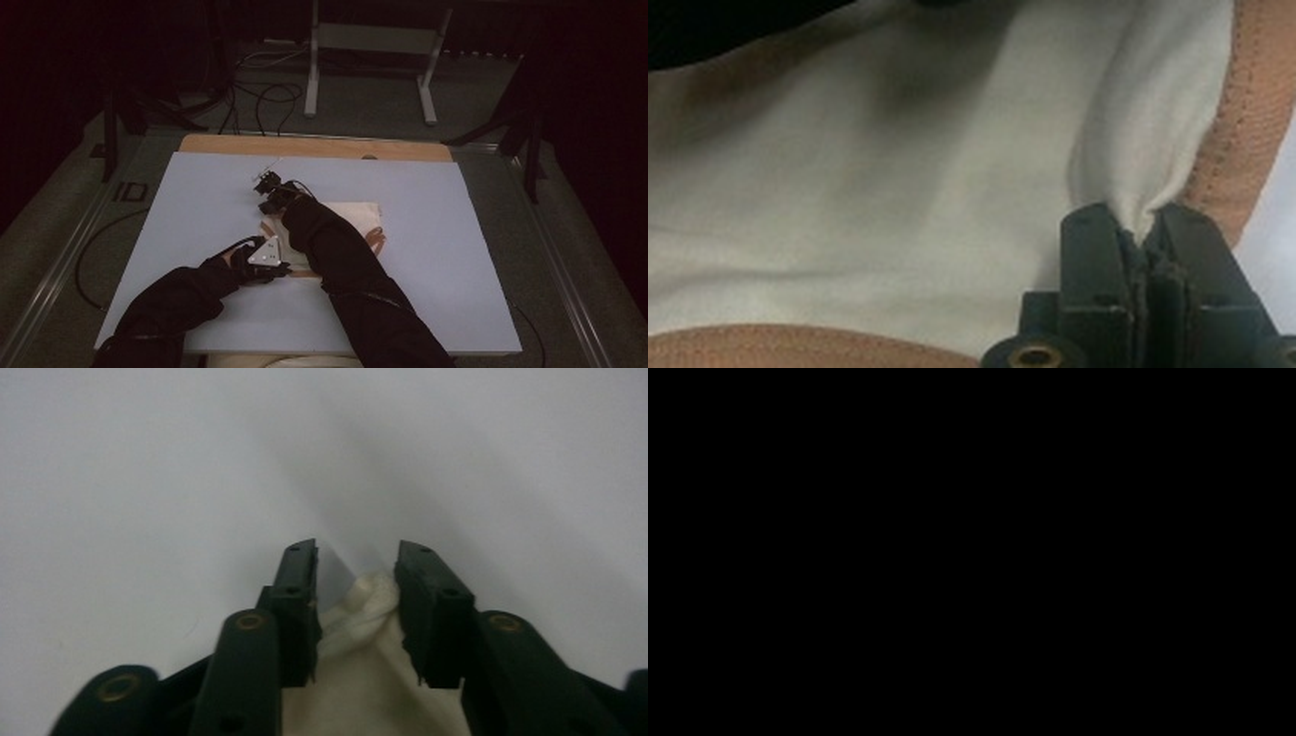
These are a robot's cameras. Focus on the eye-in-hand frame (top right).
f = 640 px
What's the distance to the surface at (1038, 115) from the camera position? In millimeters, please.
Roughly 132 mm from the viewpoint.

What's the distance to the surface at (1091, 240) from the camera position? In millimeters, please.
Roughly 94 mm from the viewpoint.

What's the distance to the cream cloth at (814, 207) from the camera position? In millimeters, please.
Roughly 131 mm from the viewpoint.

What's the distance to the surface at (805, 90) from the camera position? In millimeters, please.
Roughly 154 mm from the viewpoint.

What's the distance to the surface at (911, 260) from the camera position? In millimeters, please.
Roughly 116 mm from the viewpoint.

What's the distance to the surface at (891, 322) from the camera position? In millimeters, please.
Roughly 109 mm from the viewpoint.

